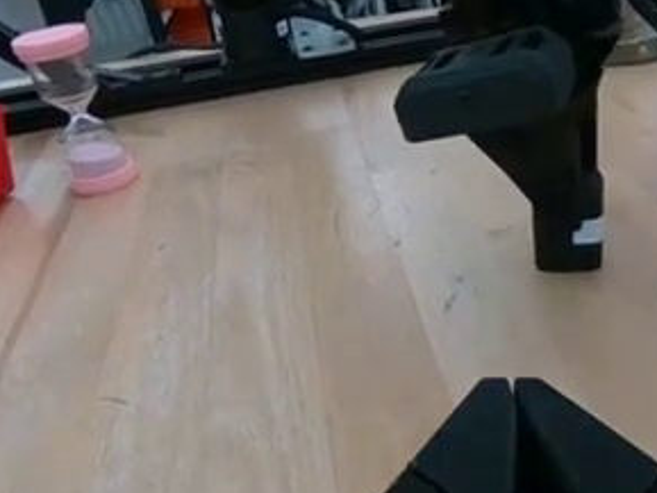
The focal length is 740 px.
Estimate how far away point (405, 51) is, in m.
0.638
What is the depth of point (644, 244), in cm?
35.9
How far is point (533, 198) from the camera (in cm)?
32.1
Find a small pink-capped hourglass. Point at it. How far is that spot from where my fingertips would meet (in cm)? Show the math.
Where the fingertips would meet: pixel (510, 406), depth ≈ 10.9 cm
Small pink-capped hourglass: pixel (53, 48), depth ≈ 43.7 cm
Ahead = object depth - fingertip depth = 43.7 - 10.9 = 32.8 cm
Right of the fingertips ≈ -24.0 cm
Down from the fingertips ≈ -15.7 cm
Total distance = √(ahead² + right² + down²) = √(32.8² + (-24.0)² + (-15.7)²) = 43.6 cm
